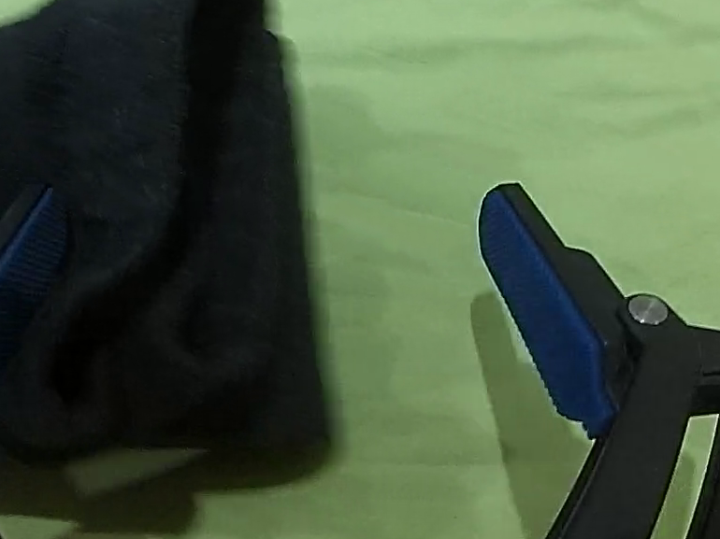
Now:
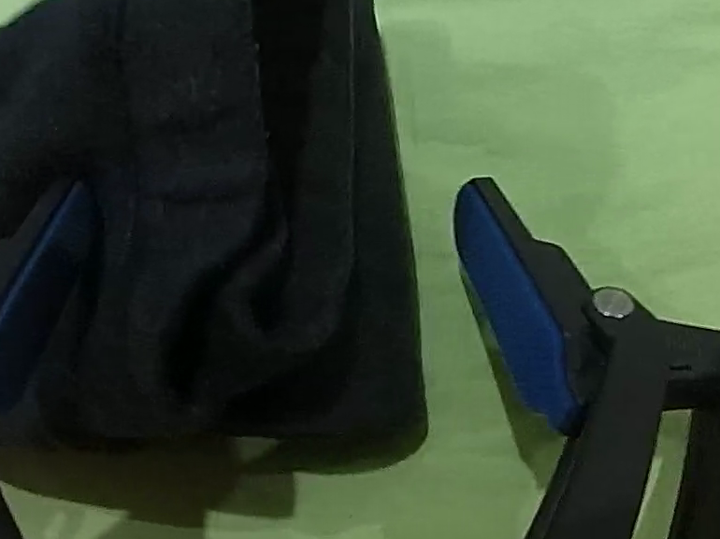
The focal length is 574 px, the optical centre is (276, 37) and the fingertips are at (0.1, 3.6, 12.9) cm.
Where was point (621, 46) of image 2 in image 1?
[521, 114]
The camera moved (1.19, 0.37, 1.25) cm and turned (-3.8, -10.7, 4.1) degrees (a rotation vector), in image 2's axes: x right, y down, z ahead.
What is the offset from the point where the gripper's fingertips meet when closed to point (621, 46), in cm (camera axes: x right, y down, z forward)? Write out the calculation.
Match in image 1: (521, 114)
Lens distortion: too large to triangulate
Estimated depth ≈ 13.4 cm
Right of the camera ≈ 9.2 cm
Down from the camera ≈ 0.2 cm
From the fingertips = (right, down, depth) − fingertips = (9.2, 0.2, 13.4) − (0.1, 3.6, 12.9) = (9.1, -3.4, 0.5) cm
Between the fingers? no
